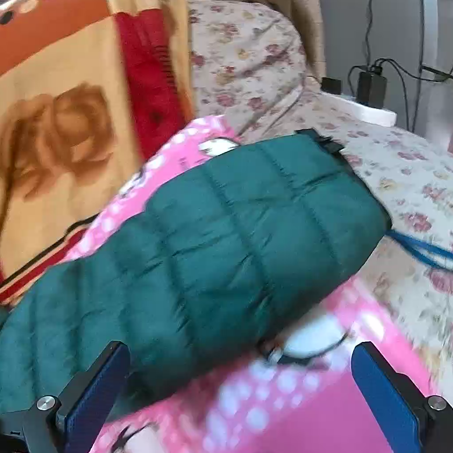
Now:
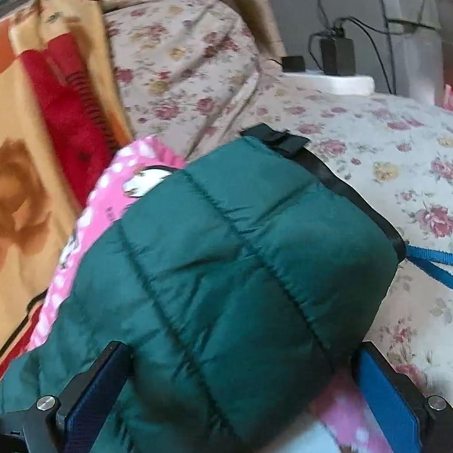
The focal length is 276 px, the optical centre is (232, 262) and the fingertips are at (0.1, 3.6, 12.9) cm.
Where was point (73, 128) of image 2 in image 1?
[152, 90]
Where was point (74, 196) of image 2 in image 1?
[140, 145]
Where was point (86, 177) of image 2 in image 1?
[155, 134]
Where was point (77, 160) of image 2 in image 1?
[150, 118]
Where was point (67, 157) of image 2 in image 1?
[140, 113]
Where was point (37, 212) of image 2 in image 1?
[99, 150]
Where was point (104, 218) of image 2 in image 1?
[177, 165]
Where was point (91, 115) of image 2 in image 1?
[168, 85]
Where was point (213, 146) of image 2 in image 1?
[259, 137]
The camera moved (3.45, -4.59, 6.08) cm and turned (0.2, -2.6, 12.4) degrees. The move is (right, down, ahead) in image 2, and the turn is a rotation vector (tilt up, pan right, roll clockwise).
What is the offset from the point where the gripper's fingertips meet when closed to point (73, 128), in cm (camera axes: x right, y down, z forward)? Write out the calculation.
In image 1: (152, 90)
Lens distortion: too large to triangulate
Estimated depth ≈ 21.8 cm
Right of the camera ≈ -15.9 cm
Down from the camera ≈ -13.5 cm
Offset = (right, down, depth) - fingertips = (-15.9, -13.5, 21.8) - (0.1, 3.6, 12.9) = (-16.0, -17.1, 8.9) cm
Is that point where the fingertips would close? no
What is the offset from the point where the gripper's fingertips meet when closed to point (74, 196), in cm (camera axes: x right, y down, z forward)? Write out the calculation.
In image 1: (140, 145)
Lens distortion: too large to triangulate
Estimated depth ≈ 23.6 cm
Right of the camera ≈ -15.7 cm
Down from the camera ≈ -6.6 cm
Offset = (right, down, depth) - fingertips = (-15.7, -6.6, 23.6) - (0.1, 3.6, 12.9) = (-15.8, -10.2, 10.7) cm
Is that point where the fingertips would close? no
